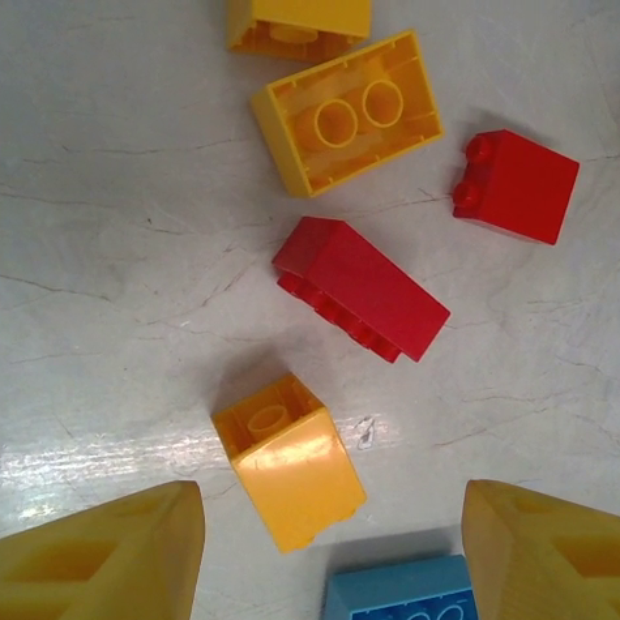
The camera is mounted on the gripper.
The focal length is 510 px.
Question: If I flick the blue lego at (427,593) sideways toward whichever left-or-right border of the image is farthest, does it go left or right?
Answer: left

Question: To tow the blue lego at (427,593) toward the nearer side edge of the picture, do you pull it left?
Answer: no

